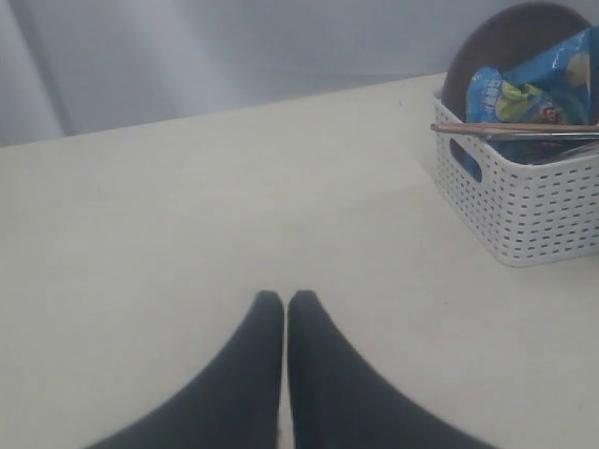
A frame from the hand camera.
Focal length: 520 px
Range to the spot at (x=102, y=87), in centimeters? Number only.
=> 66.7
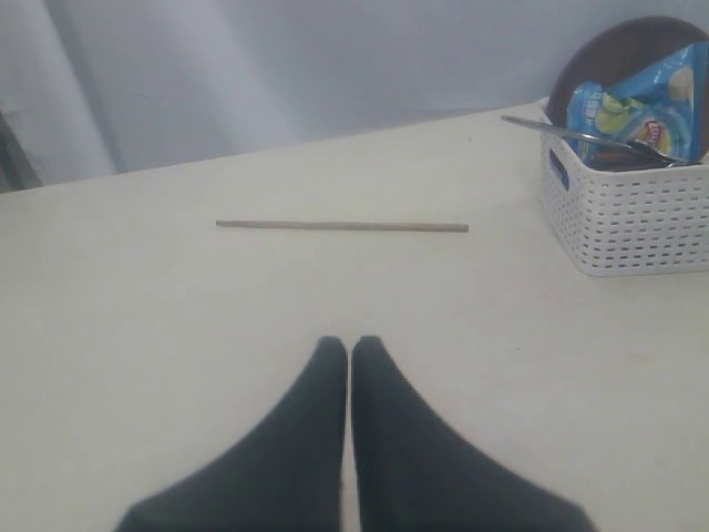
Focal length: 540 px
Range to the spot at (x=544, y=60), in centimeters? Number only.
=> 73.1
